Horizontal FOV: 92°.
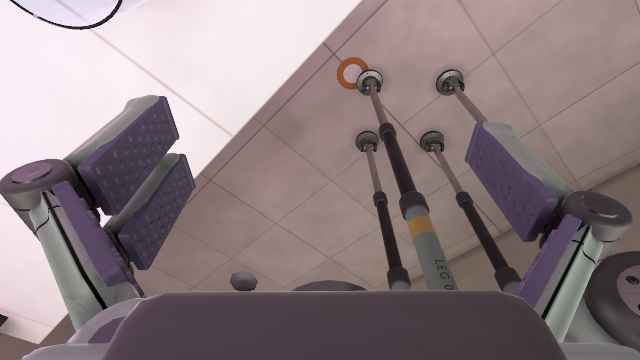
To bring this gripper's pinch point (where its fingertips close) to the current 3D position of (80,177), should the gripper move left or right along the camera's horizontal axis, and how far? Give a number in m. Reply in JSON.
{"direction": "left", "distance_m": 0.070}

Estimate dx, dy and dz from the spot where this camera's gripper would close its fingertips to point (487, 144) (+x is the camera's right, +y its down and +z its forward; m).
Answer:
(0.061, 0.002, -0.015)

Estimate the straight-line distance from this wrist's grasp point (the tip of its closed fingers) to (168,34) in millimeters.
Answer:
241

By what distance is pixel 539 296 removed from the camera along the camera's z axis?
0.210ft

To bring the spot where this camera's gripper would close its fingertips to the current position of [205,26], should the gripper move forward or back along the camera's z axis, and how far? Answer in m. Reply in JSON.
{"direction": "forward", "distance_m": 0.151}

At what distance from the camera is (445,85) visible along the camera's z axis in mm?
1116

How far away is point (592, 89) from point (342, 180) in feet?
3.374

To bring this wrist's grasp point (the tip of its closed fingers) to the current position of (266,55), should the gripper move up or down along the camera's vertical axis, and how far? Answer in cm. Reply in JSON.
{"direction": "up", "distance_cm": 10.3}

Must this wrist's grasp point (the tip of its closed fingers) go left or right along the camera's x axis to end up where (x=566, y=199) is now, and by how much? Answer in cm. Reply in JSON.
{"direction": "right", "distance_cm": 6.6}

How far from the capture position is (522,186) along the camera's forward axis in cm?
9.7

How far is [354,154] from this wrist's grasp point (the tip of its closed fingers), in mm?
1250

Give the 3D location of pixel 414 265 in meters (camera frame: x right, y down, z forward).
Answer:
(0.554, 0.502, 1.832)

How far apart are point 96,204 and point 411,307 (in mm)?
103

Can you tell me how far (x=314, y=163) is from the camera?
4.590 feet

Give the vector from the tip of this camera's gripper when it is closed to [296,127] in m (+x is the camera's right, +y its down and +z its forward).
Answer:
(-0.099, -0.201, 1.159)

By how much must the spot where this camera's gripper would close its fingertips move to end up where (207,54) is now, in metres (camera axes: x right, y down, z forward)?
(-0.109, -0.104, 0.166)

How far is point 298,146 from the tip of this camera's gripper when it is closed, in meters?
1.225

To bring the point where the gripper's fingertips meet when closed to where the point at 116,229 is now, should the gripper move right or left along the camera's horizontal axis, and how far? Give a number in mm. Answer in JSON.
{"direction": "left", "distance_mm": 69}

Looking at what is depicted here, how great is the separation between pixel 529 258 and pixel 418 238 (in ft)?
4.229

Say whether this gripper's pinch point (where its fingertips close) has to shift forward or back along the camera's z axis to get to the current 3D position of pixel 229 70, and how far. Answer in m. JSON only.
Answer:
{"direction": "forward", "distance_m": 0.175}
